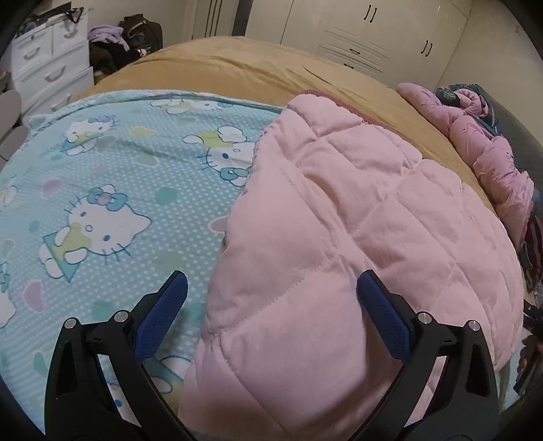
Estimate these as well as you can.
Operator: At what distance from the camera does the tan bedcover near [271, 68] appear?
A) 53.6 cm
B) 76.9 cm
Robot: A
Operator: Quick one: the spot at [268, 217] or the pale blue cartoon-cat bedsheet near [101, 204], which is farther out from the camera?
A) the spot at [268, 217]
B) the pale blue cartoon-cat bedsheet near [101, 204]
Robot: B
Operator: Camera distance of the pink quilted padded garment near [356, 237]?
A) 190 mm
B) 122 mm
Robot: B
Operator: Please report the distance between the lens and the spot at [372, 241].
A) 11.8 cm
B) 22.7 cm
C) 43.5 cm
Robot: A
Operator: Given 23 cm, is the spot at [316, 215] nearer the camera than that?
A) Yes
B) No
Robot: A
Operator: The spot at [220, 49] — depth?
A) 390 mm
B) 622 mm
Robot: B
